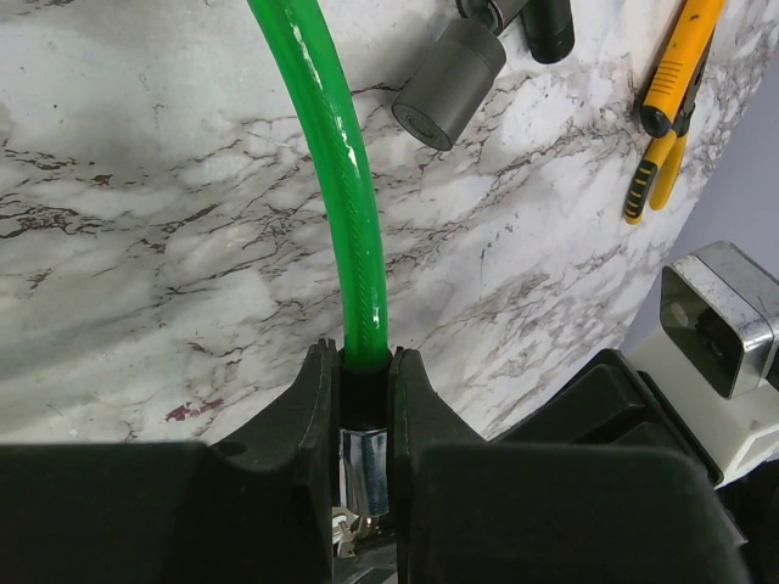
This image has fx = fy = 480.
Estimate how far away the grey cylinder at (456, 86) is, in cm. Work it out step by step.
Actual size ≈ 2.7 cm
Edges: (421, 63), (481, 103)
Size in pixels = √((481 - 421)² + (103 - 63)²) = 72 px
Distance from the camera = focal length · actual size / size in pixels = 480 · 2.7 / 72 = 18.0 cm
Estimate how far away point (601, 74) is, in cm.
28.6
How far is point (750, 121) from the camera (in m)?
0.519
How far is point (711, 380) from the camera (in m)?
0.174
